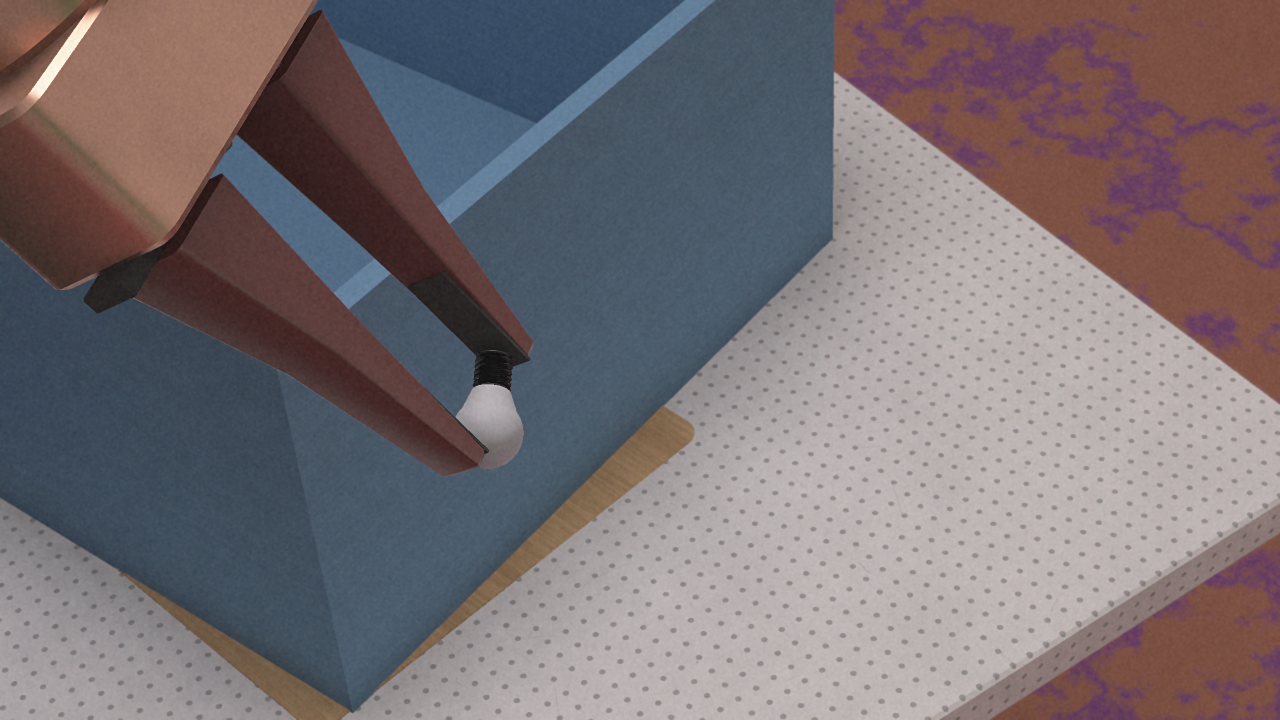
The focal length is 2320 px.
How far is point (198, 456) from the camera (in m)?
1.01
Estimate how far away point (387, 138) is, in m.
0.68
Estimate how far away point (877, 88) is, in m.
2.79
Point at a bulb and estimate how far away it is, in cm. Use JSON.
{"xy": [493, 409], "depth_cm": 69.4}
